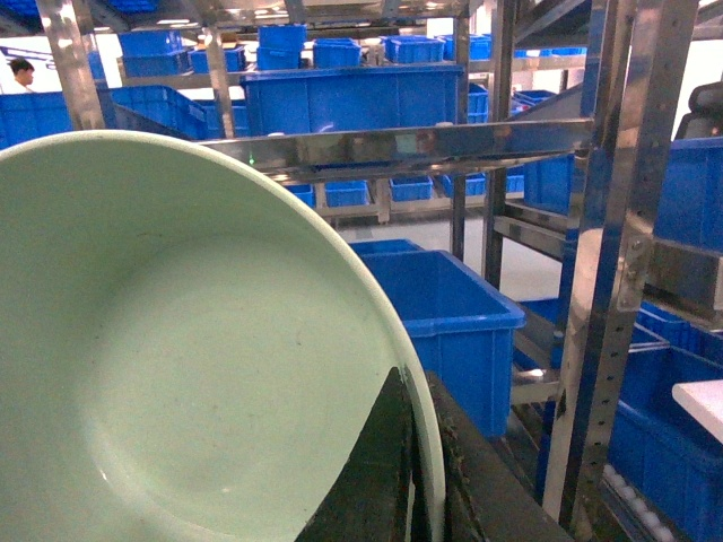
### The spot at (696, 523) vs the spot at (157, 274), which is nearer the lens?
the spot at (157, 274)

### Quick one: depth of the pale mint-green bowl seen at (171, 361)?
12.4cm

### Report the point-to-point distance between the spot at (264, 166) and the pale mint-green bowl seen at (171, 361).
53.1cm

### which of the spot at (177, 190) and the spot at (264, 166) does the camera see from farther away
the spot at (264, 166)

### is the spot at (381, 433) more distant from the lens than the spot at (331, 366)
nope

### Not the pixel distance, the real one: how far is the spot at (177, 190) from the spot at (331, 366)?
5.2cm

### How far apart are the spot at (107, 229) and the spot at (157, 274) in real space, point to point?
1.8cm

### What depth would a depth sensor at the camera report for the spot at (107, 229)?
10.9cm

